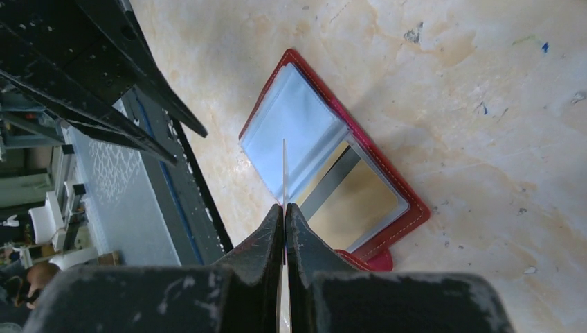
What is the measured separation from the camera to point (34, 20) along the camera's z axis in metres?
0.165

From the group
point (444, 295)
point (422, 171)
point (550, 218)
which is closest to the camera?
point (444, 295)

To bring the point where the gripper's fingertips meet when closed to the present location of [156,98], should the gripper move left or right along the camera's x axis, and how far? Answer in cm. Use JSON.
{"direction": "left", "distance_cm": 9.2}

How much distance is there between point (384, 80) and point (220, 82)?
18.2 cm

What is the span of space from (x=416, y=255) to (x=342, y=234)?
50 mm

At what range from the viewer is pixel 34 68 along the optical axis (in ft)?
0.524

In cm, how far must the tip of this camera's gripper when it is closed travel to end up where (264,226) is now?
4.0

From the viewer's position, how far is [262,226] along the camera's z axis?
0.361 ft

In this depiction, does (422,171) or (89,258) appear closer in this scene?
(422,171)

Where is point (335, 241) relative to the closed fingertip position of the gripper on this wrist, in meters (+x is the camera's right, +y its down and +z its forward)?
(0.034, 0.033, 0.071)

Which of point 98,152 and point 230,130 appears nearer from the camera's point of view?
point 230,130

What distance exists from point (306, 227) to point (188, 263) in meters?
0.349

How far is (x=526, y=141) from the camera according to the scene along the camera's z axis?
142 millimetres

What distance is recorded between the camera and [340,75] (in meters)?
0.207

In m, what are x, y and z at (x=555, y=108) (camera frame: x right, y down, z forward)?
(0.118, -0.027, 0.133)

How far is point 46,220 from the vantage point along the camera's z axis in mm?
915

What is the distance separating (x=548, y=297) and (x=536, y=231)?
3.3cm

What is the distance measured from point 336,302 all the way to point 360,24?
196 millimetres

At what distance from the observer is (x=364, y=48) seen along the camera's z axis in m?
0.193

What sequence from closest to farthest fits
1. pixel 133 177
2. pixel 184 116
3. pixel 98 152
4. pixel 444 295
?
pixel 444 295
pixel 184 116
pixel 133 177
pixel 98 152

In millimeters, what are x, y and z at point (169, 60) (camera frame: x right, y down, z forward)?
(-158, -136, 376)

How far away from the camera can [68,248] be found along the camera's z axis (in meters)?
1.013

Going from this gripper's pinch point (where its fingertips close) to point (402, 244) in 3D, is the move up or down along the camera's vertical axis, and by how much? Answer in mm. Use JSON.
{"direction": "down", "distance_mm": 29}

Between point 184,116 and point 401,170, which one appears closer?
point 401,170

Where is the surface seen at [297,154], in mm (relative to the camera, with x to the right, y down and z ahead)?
(3, -11, 232)

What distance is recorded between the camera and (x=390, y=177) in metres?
0.185

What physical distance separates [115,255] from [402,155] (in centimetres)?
64.6
